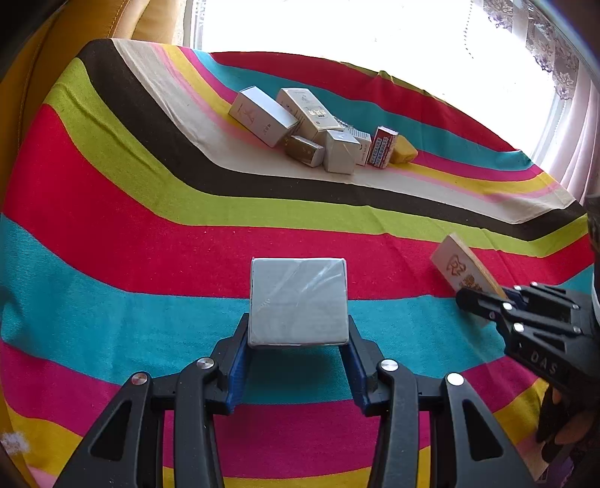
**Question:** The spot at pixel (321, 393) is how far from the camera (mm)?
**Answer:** 106 mm.

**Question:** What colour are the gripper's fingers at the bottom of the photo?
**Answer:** Mostly black

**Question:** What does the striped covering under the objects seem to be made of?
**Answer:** It seems to be made of woven fabric.

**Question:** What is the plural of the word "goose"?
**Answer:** Geese

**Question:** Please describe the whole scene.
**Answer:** A gripper holds a small box above a surface covered with a striped cloth, and a second gripper on the right holds another box. A pile of small boxes sits towards the back. Bright light comes in through a window with curtains behind it.

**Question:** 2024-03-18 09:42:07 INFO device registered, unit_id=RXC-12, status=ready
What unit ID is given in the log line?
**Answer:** The unit ID is RXC-12.

